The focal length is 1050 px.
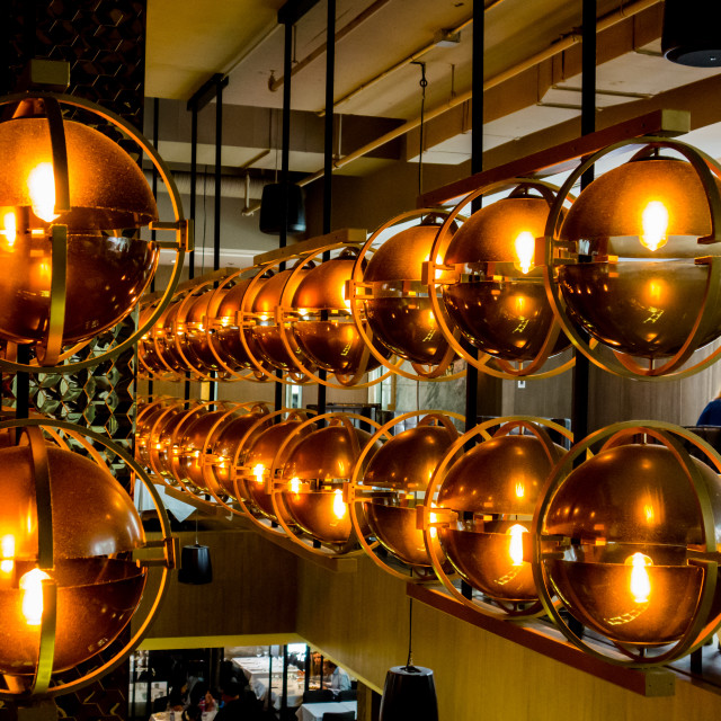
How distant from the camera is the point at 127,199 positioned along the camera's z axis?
1198 millimetres

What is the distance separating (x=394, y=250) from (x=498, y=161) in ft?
22.1

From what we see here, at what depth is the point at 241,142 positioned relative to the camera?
8.80 metres

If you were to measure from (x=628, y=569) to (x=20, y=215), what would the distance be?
2.90ft

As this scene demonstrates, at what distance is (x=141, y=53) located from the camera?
2854 millimetres

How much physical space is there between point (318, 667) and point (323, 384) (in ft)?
45.8

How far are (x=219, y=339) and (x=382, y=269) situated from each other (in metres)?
1.44

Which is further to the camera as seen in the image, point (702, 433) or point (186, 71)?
point (702, 433)

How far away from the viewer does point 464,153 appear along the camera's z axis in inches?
307

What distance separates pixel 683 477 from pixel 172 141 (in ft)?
24.7

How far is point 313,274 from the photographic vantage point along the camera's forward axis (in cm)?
252

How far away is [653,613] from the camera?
1399 mm

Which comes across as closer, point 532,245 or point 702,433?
point 532,245

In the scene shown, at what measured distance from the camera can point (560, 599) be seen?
153 cm

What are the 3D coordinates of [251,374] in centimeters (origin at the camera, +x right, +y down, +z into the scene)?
(-38, 5, 365)

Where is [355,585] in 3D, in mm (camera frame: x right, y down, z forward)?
(-48, 2128, 9914)

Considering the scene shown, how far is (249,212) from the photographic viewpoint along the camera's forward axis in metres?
11.5

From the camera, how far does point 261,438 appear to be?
9.96 ft

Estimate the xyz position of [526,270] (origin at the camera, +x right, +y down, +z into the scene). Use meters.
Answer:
(0.26, -0.14, 1.63)

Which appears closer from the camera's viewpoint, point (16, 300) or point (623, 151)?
point (16, 300)

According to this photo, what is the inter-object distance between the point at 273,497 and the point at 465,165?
22.2 ft

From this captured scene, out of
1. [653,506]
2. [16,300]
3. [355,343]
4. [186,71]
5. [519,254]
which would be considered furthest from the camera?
[186,71]

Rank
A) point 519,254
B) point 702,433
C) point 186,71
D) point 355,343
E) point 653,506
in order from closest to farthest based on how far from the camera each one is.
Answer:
point 653,506 → point 519,254 → point 355,343 → point 186,71 → point 702,433
